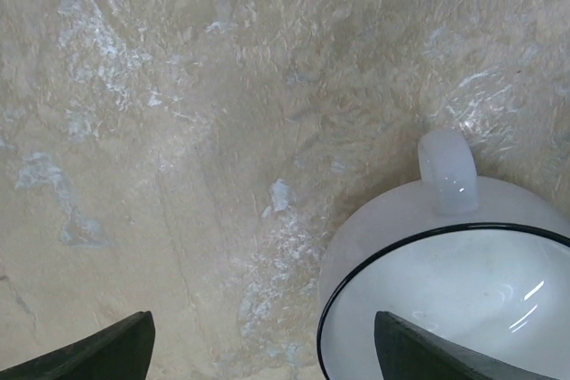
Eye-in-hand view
- If the camera rolled a full turn around its lens axis, which side of the image would the handle be on, left or right?
= right
- In a left-right mirrored copy of this photo, which side shows the mug, right or left?
= left
- Suppose a half-photo thumbnail must exclude the handle. Which half, left or right, should it show?
= left
